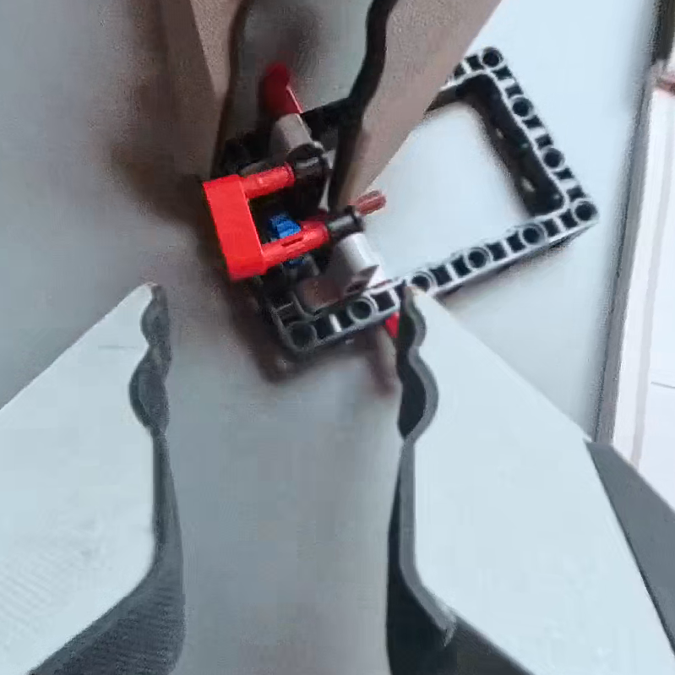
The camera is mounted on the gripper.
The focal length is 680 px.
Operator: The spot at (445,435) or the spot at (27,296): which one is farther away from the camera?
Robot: the spot at (27,296)
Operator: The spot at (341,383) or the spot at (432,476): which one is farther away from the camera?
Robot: the spot at (341,383)
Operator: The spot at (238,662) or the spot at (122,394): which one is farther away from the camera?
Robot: the spot at (238,662)
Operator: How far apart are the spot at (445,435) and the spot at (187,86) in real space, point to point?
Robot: 94 mm
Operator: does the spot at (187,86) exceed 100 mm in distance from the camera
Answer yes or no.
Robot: yes
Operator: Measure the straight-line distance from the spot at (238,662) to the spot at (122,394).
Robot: 81 mm
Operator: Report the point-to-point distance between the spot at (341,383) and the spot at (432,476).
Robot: 79 mm
